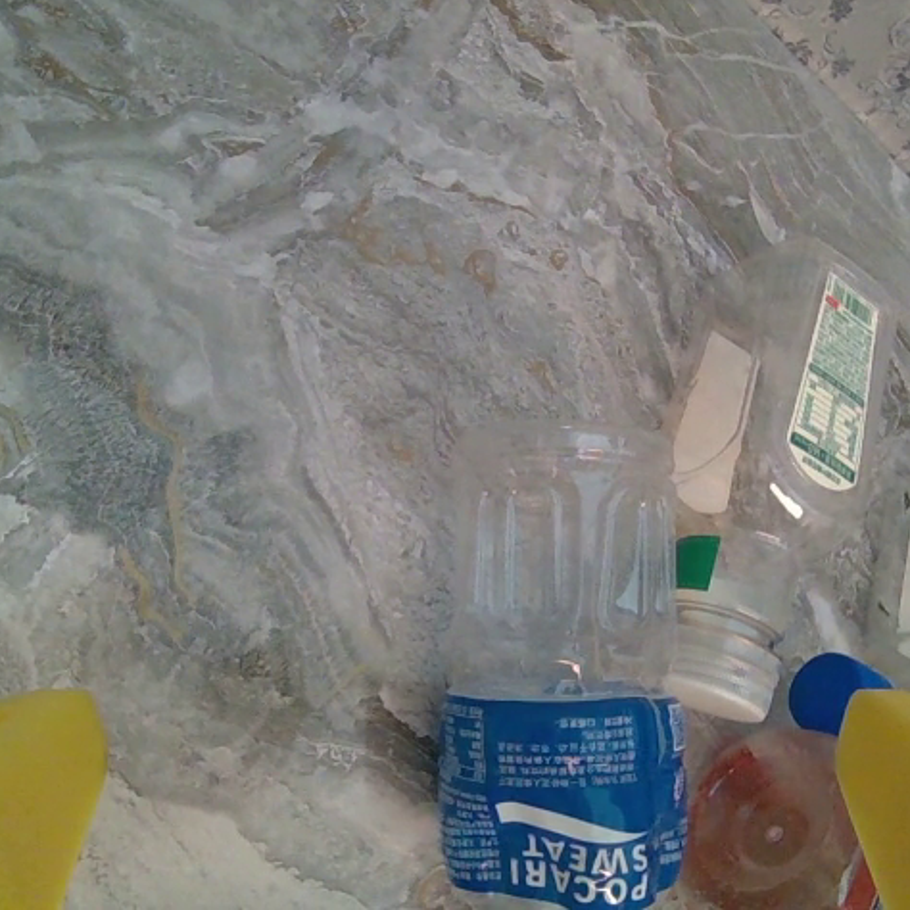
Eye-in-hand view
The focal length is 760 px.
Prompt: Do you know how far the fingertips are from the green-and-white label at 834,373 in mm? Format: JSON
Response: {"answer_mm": 205}

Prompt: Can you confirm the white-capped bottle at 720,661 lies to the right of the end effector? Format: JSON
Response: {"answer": true}

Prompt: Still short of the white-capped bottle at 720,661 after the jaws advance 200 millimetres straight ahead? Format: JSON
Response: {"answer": false}

